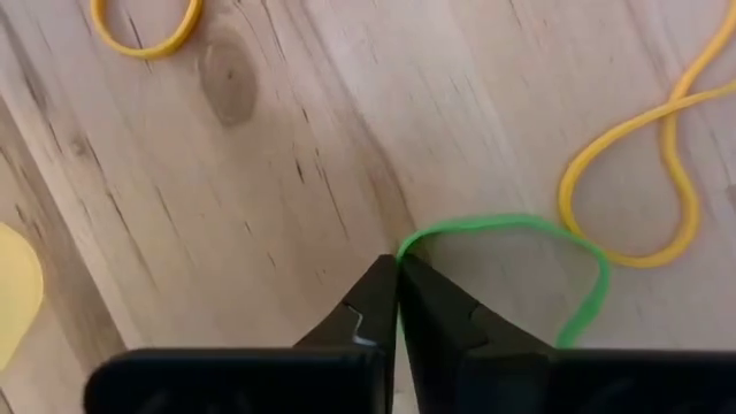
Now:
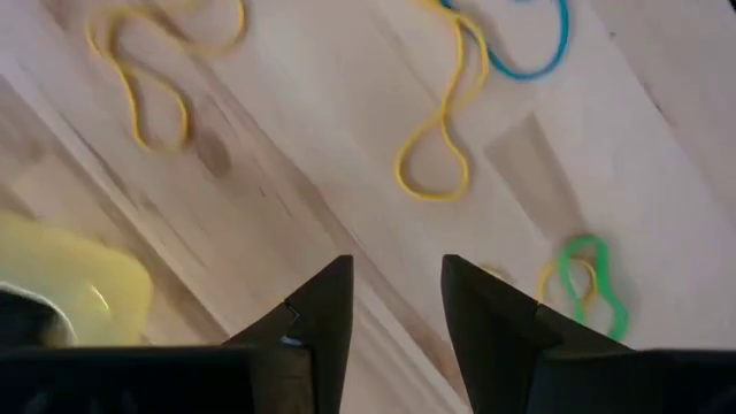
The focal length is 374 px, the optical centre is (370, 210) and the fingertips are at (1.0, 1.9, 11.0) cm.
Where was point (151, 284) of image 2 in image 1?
[41, 293]
